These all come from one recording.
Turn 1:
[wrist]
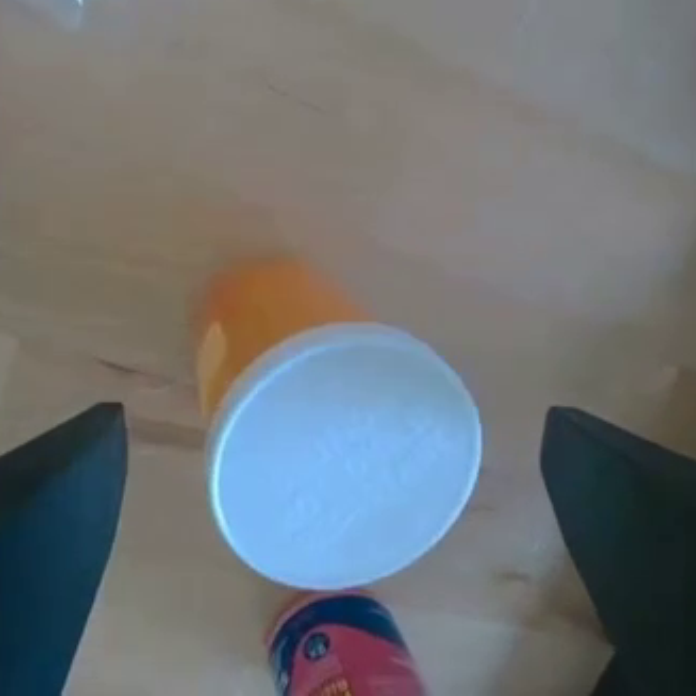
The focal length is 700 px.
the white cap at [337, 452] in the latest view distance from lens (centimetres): 10.4
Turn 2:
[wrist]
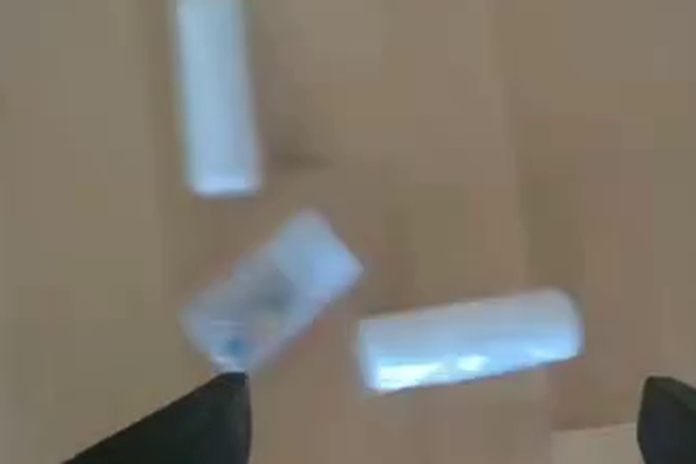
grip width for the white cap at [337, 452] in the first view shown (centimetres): 4.3
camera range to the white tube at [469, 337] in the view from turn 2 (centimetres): 24.9
